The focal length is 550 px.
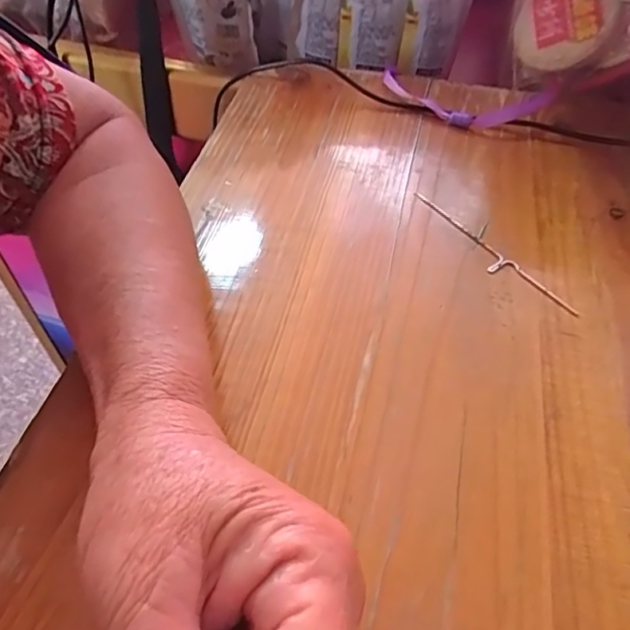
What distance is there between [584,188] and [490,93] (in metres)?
0.123

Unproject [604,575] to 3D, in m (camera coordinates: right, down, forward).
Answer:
(0.107, 0.096, 0.194)

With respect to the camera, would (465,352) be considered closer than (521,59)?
Yes

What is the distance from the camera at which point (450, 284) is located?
29.5cm

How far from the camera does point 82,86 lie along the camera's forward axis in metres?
0.285

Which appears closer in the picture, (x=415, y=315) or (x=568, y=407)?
(x=568, y=407)

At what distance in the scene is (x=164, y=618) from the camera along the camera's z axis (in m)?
0.118

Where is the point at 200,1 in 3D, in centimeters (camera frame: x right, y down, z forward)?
(-10.0, -27.8, 50.7)

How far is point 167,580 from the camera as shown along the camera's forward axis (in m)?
0.121

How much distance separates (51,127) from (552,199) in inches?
11.21

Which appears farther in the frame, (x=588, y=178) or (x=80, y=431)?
(x=588, y=178)

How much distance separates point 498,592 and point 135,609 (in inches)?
5.19

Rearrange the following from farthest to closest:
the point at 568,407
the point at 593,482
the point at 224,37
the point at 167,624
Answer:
the point at 224,37 > the point at 568,407 > the point at 593,482 > the point at 167,624

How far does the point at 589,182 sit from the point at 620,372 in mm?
157

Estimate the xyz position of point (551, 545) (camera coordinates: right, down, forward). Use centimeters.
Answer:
(9.0, 8.7, 20.0)

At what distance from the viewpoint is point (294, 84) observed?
45.0 cm

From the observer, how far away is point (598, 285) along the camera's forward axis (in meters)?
0.295

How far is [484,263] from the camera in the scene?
30.8cm

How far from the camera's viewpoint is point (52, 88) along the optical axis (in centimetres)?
26.4

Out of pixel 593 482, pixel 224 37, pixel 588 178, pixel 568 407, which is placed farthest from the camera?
pixel 224 37

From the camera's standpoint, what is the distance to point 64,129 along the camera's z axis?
10.40 inches

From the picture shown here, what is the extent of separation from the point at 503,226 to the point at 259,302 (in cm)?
15.5

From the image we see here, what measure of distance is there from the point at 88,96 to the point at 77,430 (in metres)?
0.165
